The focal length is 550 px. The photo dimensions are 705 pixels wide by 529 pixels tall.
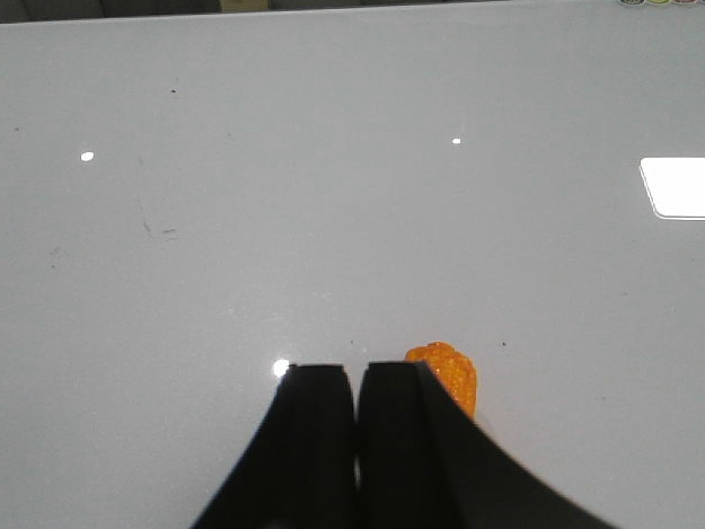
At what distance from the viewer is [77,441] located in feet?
1.128

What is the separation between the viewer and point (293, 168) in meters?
0.502

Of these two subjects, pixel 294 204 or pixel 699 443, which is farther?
pixel 294 204

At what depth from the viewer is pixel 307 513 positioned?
7.4 centimetres

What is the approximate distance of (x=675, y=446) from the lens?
1.044 ft

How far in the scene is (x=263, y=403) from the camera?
35.2cm

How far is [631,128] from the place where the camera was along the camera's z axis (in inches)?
19.86

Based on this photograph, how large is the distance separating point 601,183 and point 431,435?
1.398 ft

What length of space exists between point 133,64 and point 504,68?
0.420 m

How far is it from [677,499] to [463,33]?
518mm

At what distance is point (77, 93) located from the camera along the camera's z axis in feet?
2.016

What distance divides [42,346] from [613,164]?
1.534ft

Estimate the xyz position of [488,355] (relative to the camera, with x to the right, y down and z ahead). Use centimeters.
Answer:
(8.8, 5.9, 36.3)

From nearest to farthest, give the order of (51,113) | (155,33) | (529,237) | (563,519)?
(563,519) → (529,237) → (51,113) → (155,33)

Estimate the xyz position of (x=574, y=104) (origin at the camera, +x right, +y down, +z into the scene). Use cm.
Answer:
(21.2, -15.3, 53.4)

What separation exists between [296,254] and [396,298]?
0.292ft

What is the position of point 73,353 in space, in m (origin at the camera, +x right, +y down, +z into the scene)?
(-0.193, 0.061, 0.386)

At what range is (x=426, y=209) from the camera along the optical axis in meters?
0.456

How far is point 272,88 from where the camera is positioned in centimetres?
59.1

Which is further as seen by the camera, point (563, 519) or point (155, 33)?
point (155, 33)

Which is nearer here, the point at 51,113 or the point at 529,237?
the point at 529,237

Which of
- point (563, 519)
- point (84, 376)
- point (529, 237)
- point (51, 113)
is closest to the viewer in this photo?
point (563, 519)

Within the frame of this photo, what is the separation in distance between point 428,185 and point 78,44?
503 mm
